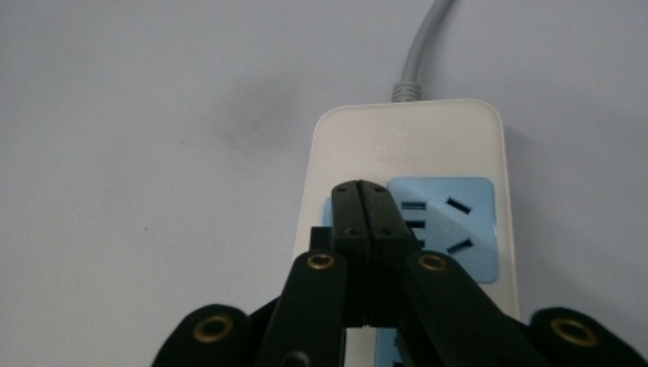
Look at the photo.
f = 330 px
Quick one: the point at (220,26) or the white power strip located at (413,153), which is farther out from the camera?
The point at (220,26), it's more distant.
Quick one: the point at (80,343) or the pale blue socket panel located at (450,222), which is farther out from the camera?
The point at (80,343), it's more distant.
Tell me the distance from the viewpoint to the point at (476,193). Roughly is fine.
Close to 11 cm.
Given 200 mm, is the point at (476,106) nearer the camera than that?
Yes.
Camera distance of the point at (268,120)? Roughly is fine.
Close to 18 cm.
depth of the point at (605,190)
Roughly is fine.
Roughly 12 cm.
